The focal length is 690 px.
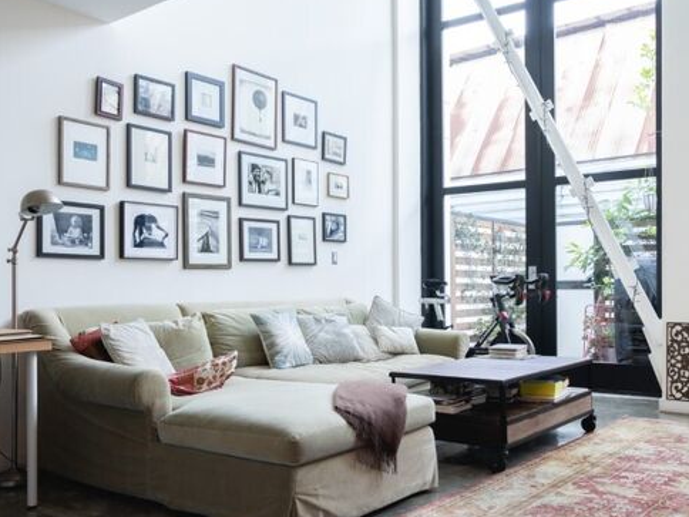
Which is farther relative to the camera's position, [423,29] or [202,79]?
[423,29]

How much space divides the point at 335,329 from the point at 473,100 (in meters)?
3.10

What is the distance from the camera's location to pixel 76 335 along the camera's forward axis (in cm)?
375

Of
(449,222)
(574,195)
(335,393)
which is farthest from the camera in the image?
(449,222)

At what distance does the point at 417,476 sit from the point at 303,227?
2838 millimetres

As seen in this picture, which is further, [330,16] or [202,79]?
[330,16]

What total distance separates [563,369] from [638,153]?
2.60 meters

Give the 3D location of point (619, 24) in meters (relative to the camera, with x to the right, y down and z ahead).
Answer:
(2.39, -2.00, 5.84)

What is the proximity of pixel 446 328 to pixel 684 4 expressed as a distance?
3350 mm

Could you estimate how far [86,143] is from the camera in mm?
4174

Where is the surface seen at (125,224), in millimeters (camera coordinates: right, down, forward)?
(-1315, -199, 4342)

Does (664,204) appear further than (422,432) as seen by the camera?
Yes

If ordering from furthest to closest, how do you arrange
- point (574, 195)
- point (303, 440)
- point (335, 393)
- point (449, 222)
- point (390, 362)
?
point (449, 222) > point (574, 195) > point (390, 362) > point (335, 393) > point (303, 440)

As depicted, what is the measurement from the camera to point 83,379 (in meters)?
3.26

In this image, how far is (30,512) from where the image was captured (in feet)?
10.1

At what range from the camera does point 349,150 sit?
6041mm

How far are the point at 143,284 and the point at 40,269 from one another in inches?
25.5

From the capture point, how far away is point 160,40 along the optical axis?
462cm

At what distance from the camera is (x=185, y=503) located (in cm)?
286

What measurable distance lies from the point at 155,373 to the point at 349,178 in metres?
3.34

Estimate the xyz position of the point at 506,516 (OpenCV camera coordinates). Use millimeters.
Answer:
(669, 1060, 2734)

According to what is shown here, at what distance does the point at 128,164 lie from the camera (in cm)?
438

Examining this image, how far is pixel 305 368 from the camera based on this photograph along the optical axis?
441cm
